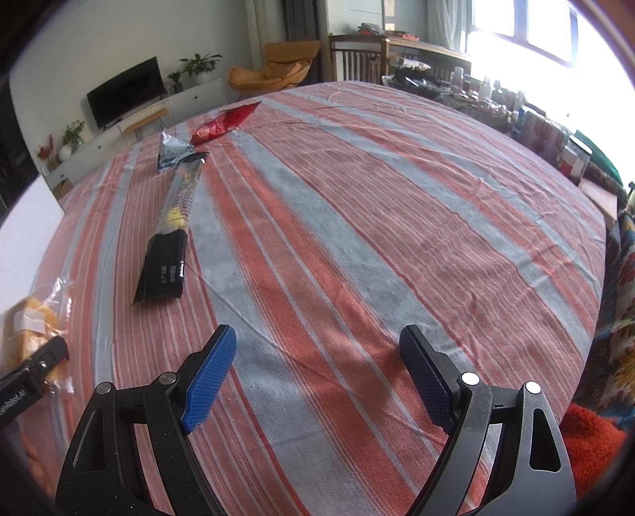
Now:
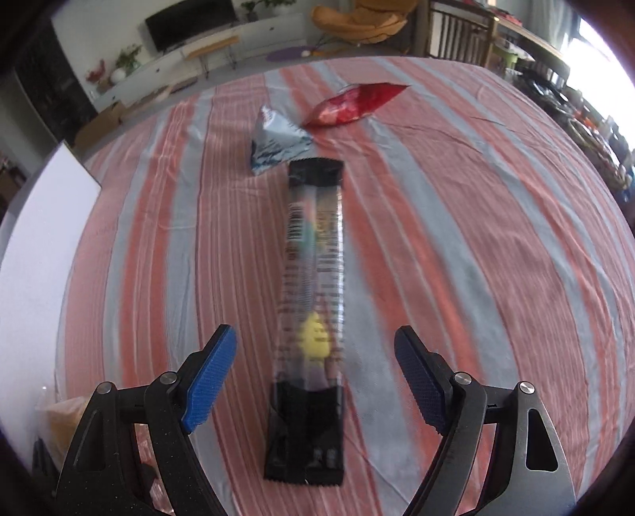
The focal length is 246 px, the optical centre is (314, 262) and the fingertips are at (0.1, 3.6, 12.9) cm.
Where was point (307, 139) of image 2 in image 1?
[190, 148]
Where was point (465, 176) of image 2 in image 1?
[290, 136]
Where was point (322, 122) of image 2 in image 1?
[199, 137]
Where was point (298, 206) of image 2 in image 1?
[176, 172]
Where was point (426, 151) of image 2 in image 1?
[265, 133]
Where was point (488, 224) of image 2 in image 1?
[302, 150]
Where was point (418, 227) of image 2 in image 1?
[247, 164]
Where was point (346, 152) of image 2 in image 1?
[212, 148]
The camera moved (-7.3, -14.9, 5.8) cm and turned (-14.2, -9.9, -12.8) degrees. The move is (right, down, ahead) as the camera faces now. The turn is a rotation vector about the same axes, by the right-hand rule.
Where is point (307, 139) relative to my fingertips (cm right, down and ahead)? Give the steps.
Same point in image 1: (190, 148)
Lens distortion: too large to triangulate
Estimated depth ≈ 19.6 cm
Right of the camera ≈ -0.6 cm
Down from the camera ≈ -10.8 cm
Offset = (right, down, depth) − fingertips = (-0.6, -10.8, 19.6) − (0.1, 3.6, 12.9) = (-0.7, -14.4, 6.7) cm
Between the fingers? no
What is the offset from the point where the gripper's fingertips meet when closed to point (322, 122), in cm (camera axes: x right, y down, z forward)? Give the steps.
Same point in image 1: (199, 137)
Lens distortion: too large to triangulate
Estimated depth ≈ 19.5 cm
Right of the camera ≈ 0.7 cm
Down from the camera ≈ -12.6 cm
Offset = (right, down, depth) − fingertips = (0.7, -12.6, 19.5) − (0.1, 3.6, 12.9) = (0.6, -16.2, 6.6) cm
Between the fingers? no
